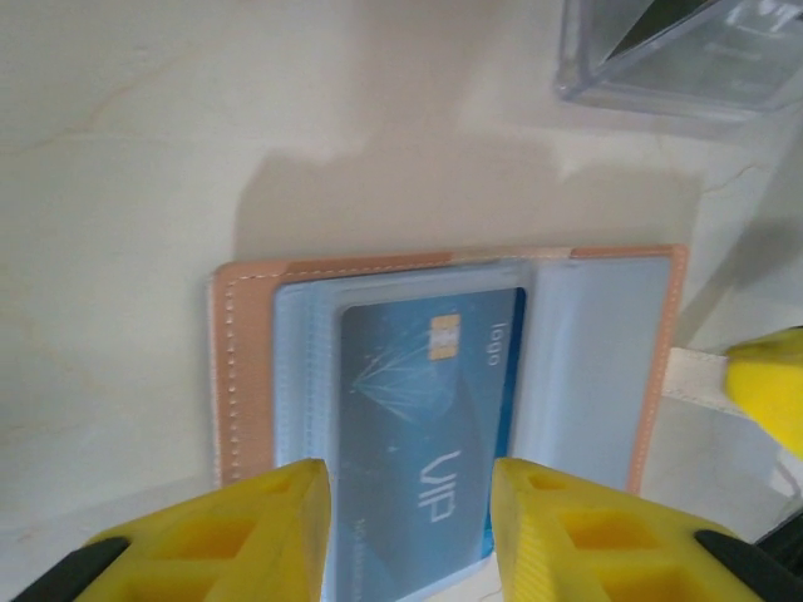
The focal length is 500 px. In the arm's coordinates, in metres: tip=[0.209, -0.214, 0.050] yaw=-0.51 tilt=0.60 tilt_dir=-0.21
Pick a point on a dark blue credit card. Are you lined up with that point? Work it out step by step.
Dark blue credit card: at (428, 375)
Going straight down, the gripper lands at: (351, 428)
Gap right in the picture ≈ 0.020 m
Gap up in the picture ≈ 0.009 m
Picture right, in the arm's axes = (cos(yaw), sin(yaw)) = (cos(-0.51), sin(-0.51)) = (0.873, -0.488)
Picture up, in the arm's axes = (-sin(yaw), cos(yaw)) = (0.488, 0.873)
Move = gap right · picture right + gap up · picture up = 0.020 · (0.873, -0.488) + 0.009 · (0.488, 0.873) = (0.022, -0.002) m
Goal = tip + move = (0.209, -0.214) + (0.022, -0.002) = (0.231, -0.216) m
Length of the move = √(0.022² + (-0.002)²) = 0.022 m
Lined up (within 0.02 m)? 0.022 ≥ 0.02, so no
